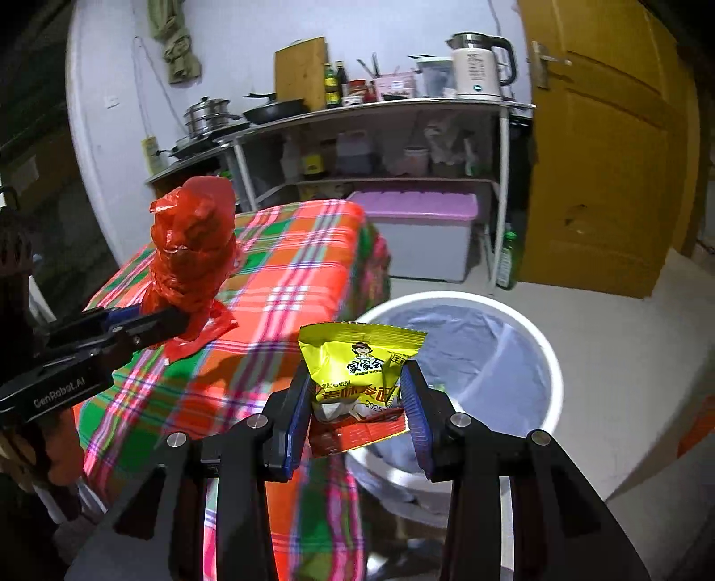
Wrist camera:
Seen from the camera, which is farther off, the yellow snack packet at (358,358) or point (157,186)? Answer: point (157,186)
Please determine how far apart the yellow snack packet at (358,358) and the white bin at (550,358) are. (in centimetres) Answer: ~23.5 cm
Estimate depth: the white bin at (550,358). (in centimetres) Answer: ~22.9 cm
Is the camera more than 12 cm away from point (212,373)? Answer: yep
Give me the range from the camera to point (271,486). (in centimetres) Answer: ~14.7 cm
i need the depth for point (458,162)
(in centimetres) Answer: ~98.3 cm
